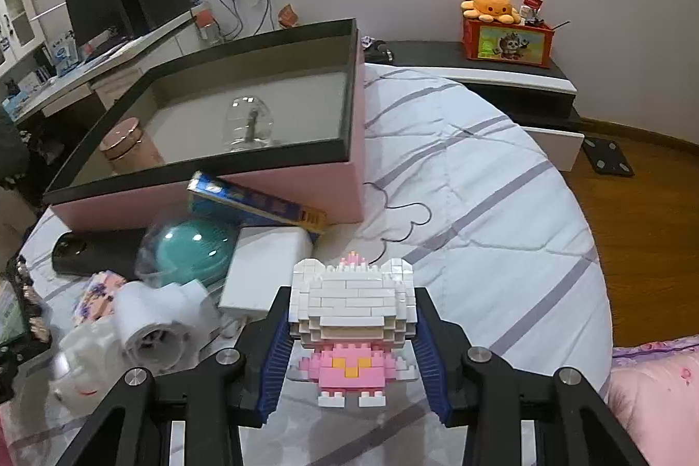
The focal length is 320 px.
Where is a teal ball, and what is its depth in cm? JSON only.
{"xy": [191, 246], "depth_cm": 16.7}
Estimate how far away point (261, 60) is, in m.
0.334
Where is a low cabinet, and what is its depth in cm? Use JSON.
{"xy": [512, 80], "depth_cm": 89.1}
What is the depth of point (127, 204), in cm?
18.8
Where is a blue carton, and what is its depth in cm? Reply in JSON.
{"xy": [259, 202], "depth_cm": 17.0}
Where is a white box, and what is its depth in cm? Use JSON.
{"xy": [266, 277], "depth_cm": 15.5}
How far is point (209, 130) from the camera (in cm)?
29.0
